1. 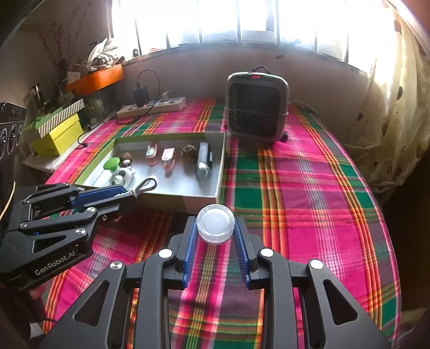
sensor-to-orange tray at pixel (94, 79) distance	410 mm
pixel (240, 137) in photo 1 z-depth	328 mm
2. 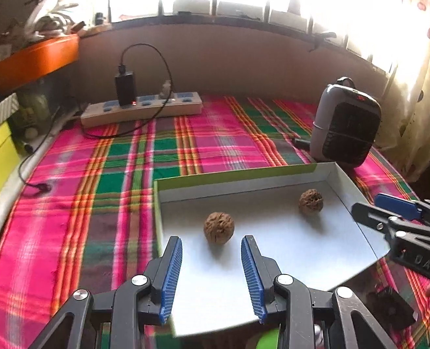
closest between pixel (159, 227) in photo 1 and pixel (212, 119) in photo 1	pixel (159, 227) in photo 1
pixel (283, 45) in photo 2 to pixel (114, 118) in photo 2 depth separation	94 mm
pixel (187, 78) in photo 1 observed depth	544 mm
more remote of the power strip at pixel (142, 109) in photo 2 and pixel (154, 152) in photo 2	the power strip at pixel (142, 109) in photo 2
